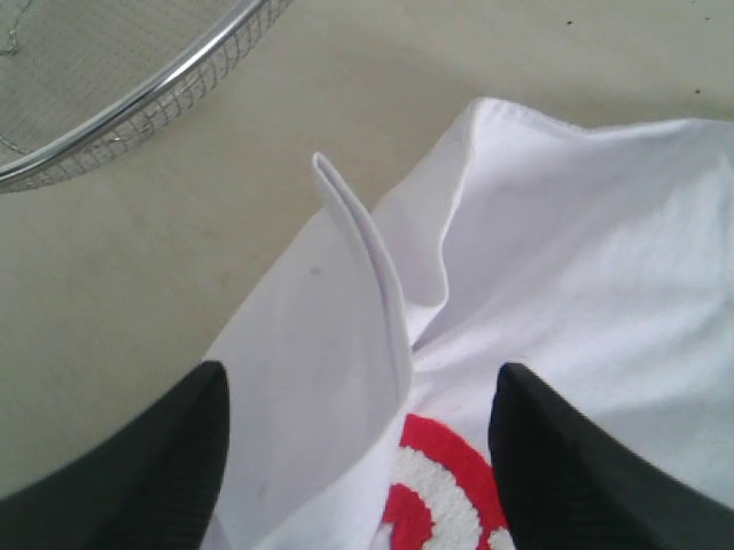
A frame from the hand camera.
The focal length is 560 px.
<question>For my depth test, please say which of pixel (517, 372) and pixel (695, 45) is the farther object.</question>
<answer>pixel (695, 45)</answer>
<question>For my depth test, please say which of pixel (677, 430) and pixel (140, 418) is the farther object.</question>
<answer>pixel (677, 430)</answer>
<question>For my depth test, please say which of pixel (647, 332) and pixel (145, 300) is the farther object.</question>
<answer>pixel (145, 300)</answer>
<question>From pixel (695, 45), how far is pixel (145, 300) (cm)? Just the number.</question>
<answer>25.8</answer>
